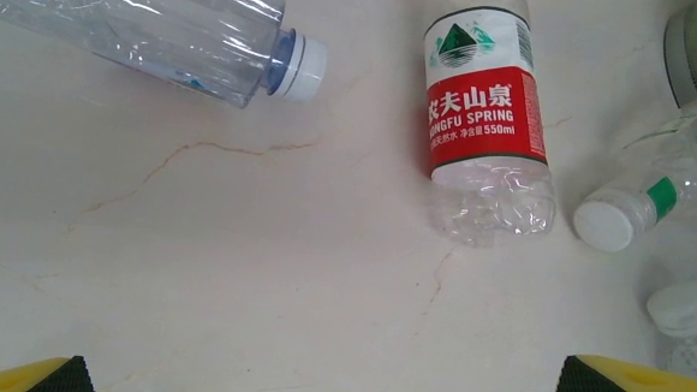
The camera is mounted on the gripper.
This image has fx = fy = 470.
Should the robot move its gripper left or right to line up with the red-labelled bottle @ <487, 96>?
=> right
In the image, to move the green-banded bottle @ <630, 205> to the red-labelled bottle @ <487, 96>, is the direction down or up?
=> up
Moving the green-banded bottle @ <630, 205> toward the red-labelled bottle @ <487, 96>: is that a move to the left or to the right in this view?
=> left
